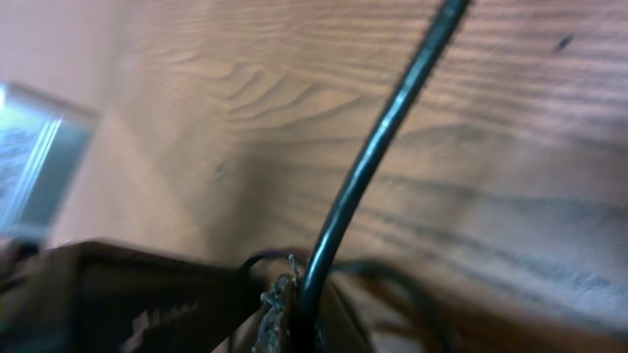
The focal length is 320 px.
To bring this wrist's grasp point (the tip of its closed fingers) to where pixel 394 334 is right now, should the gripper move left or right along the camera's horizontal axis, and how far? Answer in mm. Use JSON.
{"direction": "right", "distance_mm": 29}

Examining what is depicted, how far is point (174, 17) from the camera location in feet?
1.20

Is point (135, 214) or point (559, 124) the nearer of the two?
point (559, 124)

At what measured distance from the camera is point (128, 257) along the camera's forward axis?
13.3 cm

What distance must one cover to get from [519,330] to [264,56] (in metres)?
0.19

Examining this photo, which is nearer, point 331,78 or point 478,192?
point 478,192

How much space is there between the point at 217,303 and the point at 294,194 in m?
0.06

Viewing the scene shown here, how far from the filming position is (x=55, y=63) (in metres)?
0.57

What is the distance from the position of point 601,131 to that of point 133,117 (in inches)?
18.44

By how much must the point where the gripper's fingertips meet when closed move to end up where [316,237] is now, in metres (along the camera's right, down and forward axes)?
(0.003, -0.006, 0.050)

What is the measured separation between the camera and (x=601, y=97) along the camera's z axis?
80 millimetres

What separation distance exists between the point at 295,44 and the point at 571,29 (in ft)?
0.42

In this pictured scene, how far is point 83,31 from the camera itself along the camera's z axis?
1.878ft

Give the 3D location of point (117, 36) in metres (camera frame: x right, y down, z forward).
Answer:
(-0.370, -0.265, 0.602)

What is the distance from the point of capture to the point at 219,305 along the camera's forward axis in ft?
0.48

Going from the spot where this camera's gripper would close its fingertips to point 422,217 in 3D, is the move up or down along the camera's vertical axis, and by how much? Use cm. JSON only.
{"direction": "up", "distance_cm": 2.0}

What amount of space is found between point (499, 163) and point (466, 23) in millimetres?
51

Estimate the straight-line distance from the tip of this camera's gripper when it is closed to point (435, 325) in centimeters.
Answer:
4.2

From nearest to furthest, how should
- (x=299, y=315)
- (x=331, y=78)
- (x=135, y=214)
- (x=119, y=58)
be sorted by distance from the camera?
(x=299, y=315) < (x=331, y=78) < (x=135, y=214) < (x=119, y=58)

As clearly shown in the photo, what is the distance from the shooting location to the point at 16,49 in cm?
53.0

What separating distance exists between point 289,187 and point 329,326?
0.344 ft

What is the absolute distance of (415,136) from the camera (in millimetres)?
116

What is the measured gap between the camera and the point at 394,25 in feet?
0.43

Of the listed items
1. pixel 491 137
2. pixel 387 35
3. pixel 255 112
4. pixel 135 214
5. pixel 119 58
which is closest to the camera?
pixel 491 137

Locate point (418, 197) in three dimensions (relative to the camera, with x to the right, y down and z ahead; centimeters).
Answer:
(3.8, 0.8, 11.2)

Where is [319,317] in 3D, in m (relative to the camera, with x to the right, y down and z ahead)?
(0.002, 0.030, 0.067)

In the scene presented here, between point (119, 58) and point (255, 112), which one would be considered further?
point (119, 58)
